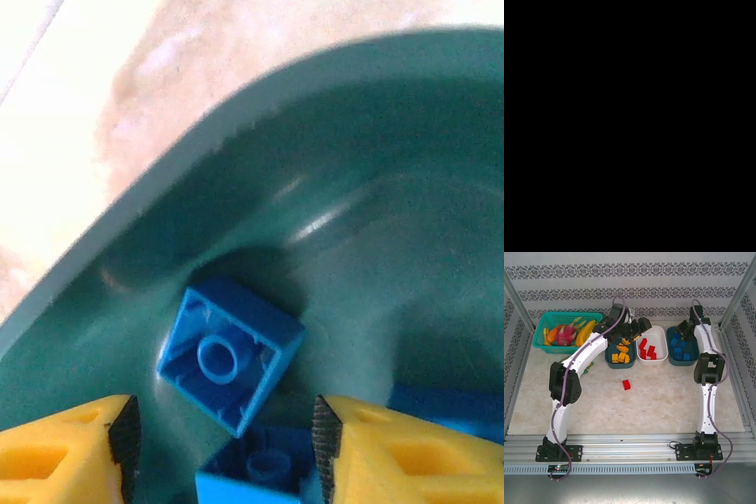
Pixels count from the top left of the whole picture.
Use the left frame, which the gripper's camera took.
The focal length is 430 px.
1. Figure out the distance from the fingertips to the blue brick at pixel (230,354).
A) 2.0cm B) 3.3cm
B)
